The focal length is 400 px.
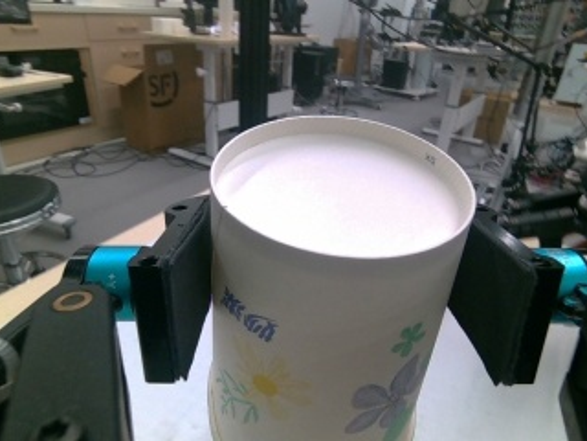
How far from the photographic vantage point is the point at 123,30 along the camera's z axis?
2623 millimetres

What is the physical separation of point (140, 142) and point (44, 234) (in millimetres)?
1087

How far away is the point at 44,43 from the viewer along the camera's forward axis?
2271mm

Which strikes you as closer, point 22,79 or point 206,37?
point 22,79

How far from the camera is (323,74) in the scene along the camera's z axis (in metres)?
4.303

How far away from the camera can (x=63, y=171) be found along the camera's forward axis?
7.426 feet

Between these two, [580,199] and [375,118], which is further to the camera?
[375,118]

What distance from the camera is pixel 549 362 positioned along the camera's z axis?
36.8cm

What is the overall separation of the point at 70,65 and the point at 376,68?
12.181 feet

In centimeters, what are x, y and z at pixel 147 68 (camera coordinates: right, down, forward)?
(-86.5, -89.9, 234.6)

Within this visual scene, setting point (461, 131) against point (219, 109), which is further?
point (461, 131)

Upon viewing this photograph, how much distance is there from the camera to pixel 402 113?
4056 millimetres

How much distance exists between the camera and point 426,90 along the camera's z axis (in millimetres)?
5001

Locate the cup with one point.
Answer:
(332,276)

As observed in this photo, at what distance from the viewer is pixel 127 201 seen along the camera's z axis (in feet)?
6.531

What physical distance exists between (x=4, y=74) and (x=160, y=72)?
113.0 cm

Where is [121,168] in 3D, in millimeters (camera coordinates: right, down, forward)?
(-1026, -313, 2369)

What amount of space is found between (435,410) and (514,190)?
160.3 cm
